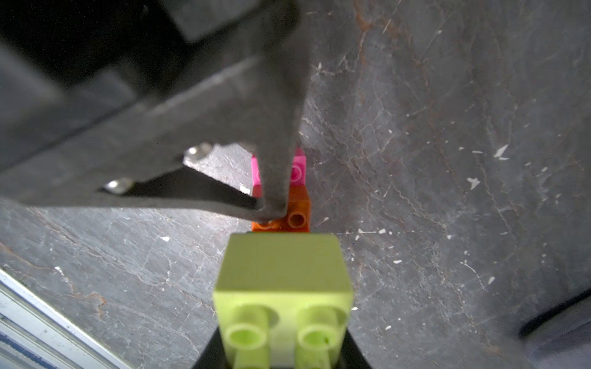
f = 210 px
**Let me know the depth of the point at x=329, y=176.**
14 cm from the camera.

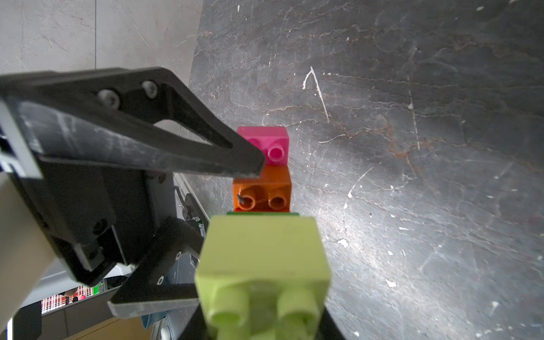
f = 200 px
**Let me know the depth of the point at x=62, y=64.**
39 cm from the camera.

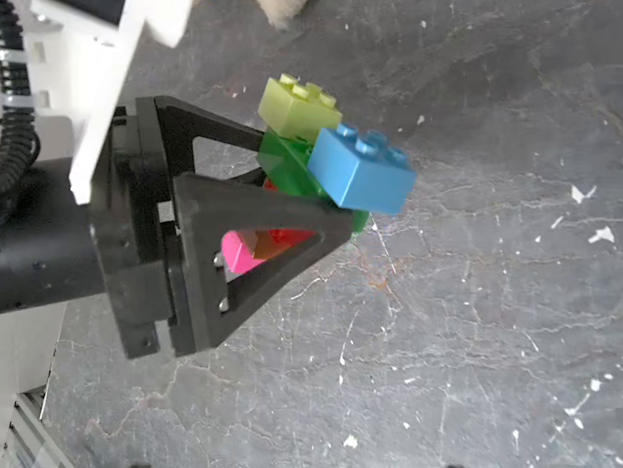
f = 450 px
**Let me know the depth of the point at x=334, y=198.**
18 cm from the camera.

